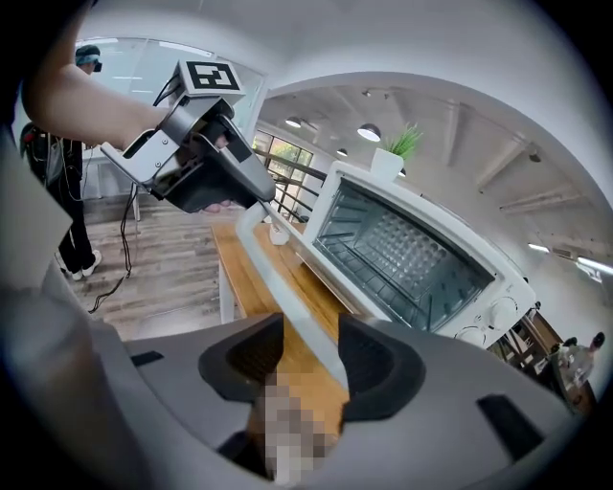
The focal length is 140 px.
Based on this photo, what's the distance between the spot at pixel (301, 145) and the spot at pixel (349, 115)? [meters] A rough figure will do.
They're about 2.24 m apart.
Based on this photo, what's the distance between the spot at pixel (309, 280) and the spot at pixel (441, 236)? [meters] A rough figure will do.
They're about 0.29 m apart.
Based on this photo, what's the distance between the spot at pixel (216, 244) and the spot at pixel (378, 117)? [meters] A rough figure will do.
They're about 5.00 m apart.
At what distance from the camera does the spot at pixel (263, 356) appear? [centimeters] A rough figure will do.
About 7 cm from the camera.
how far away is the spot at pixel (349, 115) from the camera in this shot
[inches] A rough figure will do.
I'd estimate 137 in.
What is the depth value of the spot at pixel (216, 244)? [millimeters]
332 mm.
